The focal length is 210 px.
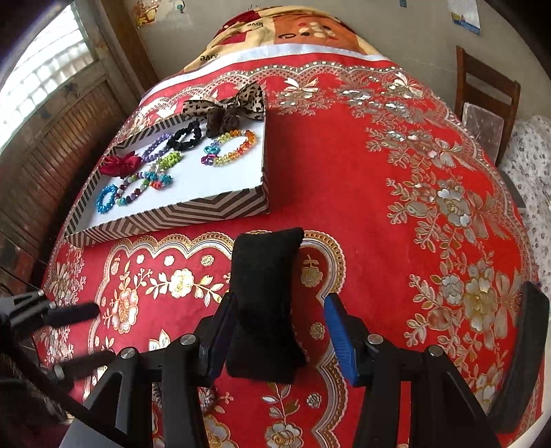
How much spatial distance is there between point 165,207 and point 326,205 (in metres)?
0.146

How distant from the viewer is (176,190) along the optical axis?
0.769 feet

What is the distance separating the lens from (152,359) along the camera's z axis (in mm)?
64

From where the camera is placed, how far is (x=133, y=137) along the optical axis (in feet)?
0.997

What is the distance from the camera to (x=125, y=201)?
24.3 cm

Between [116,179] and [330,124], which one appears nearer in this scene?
[330,124]

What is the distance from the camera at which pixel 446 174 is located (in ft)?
0.602

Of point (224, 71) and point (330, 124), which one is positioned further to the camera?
point (224, 71)

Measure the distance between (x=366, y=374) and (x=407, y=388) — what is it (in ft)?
0.315

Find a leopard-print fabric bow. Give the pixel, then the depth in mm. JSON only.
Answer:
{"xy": [228, 107], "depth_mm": 257}

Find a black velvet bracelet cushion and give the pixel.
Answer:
(263, 303)

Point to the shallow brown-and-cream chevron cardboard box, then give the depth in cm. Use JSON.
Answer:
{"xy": [192, 210], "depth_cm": 17.7}

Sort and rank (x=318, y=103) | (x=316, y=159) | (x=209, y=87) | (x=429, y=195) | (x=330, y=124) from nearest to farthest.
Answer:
(x=429, y=195) < (x=316, y=159) < (x=330, y=124) < (x=318, y=103) < (x=209, y=87)

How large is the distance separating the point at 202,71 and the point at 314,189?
0.495 metres

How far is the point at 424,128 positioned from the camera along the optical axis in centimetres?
22.8

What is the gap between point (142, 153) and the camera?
316 millimetres

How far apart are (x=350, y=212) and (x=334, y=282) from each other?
0.219ft

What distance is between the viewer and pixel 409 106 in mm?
261

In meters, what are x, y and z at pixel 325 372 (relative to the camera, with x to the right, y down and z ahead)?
(0.033, 0.088, 0.125)

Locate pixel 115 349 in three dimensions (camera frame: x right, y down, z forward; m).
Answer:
(-0.168, 0.109, 0.154)
